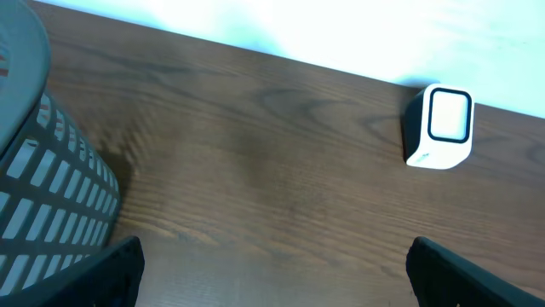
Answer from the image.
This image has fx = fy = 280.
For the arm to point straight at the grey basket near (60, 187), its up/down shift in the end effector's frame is 5.2 cm down.
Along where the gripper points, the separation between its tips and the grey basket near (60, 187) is 11.9 cm.
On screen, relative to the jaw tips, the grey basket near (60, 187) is higher.
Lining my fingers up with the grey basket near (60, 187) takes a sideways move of 17.6 cm left.
